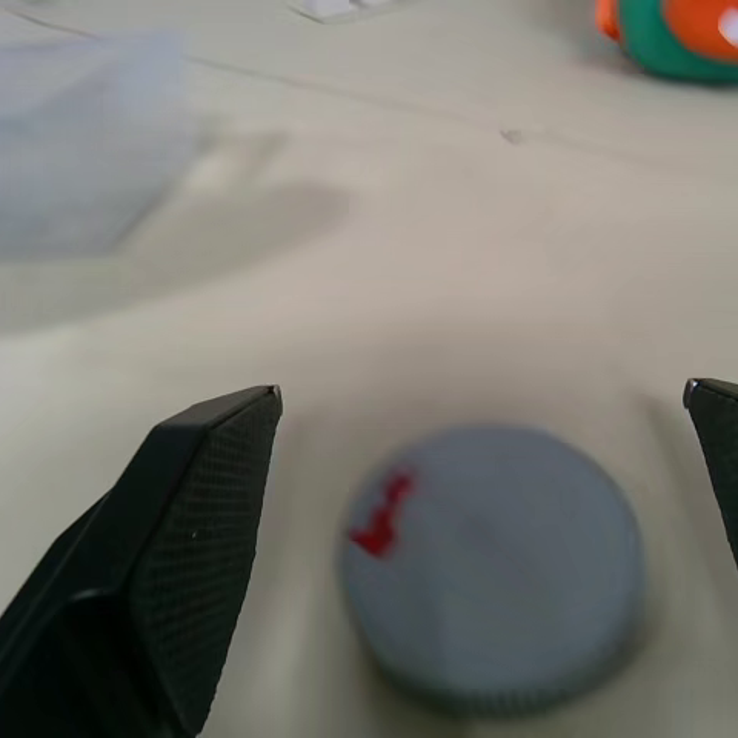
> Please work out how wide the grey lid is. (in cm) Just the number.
4.3
